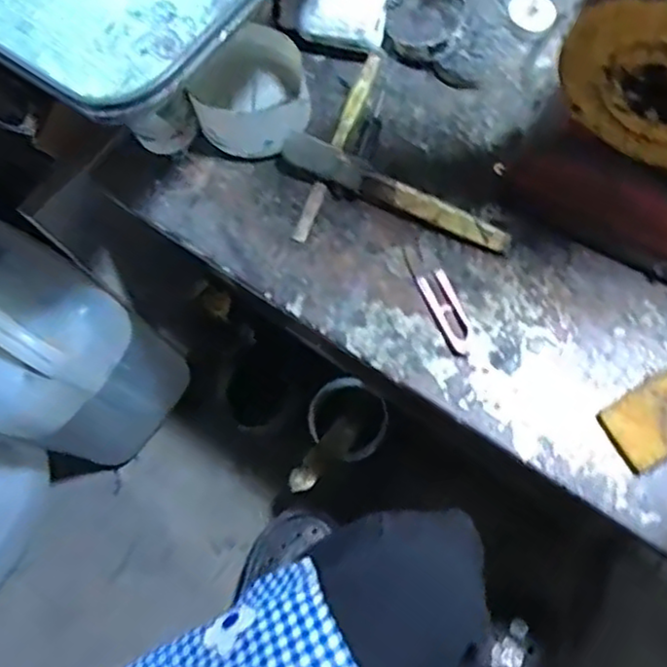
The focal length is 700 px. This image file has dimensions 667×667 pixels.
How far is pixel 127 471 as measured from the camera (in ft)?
2.92

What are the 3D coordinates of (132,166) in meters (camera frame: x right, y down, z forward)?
(-0.163, -0.143, 0.613)

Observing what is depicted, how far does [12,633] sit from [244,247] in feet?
1.81

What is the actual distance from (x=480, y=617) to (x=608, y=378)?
0.599ft

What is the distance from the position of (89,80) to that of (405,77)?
287 millimetres

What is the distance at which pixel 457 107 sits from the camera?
57.3 cm

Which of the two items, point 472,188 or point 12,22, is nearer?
point 12,22

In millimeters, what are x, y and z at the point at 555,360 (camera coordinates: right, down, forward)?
(164, 19, 502)

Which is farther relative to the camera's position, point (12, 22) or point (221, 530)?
point (221, 530)

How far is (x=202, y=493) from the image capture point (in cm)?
87.7

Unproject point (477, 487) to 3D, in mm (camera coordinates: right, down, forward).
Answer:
(170, 174, 814)

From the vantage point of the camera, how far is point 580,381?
1.620 feet

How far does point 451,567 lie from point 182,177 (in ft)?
1.15

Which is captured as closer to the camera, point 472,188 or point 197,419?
point 472,188

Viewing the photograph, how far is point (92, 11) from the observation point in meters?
0.39

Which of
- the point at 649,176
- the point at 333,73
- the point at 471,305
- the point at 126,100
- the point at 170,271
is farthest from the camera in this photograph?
the point at 170,271

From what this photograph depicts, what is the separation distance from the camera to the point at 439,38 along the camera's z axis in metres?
0.56

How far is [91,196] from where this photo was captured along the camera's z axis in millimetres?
591

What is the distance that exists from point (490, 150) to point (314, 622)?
367mm

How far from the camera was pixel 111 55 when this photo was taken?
38.4 centimetres

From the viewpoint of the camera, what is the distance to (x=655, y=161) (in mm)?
424

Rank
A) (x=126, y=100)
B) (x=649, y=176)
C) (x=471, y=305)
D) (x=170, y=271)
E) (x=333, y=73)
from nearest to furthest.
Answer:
(x=126, y=100) < (x=649, y=176) < (x=471, y=305) < (x=333, y=73) < (x=170, y=271)

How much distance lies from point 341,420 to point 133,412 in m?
0.24
